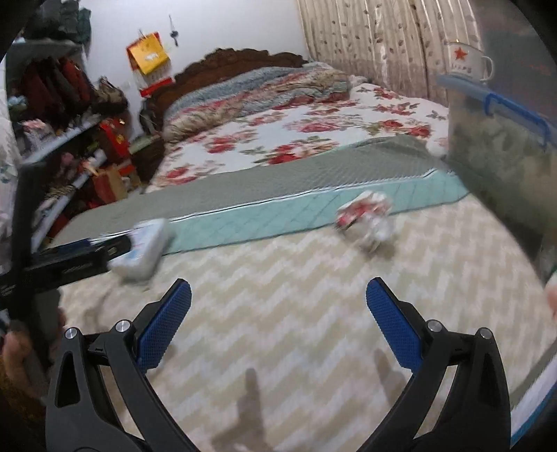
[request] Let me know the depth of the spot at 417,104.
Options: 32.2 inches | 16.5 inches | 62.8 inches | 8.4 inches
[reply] 32.2 inches
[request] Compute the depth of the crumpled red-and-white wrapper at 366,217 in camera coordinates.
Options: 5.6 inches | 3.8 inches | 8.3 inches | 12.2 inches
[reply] 8.3 inches
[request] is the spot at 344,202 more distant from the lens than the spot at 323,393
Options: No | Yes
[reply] Yes
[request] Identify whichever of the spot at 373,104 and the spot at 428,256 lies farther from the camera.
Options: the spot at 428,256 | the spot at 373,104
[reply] the spot at 373,104
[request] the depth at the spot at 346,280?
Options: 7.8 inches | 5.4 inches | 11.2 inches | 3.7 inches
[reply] 7.8 inches
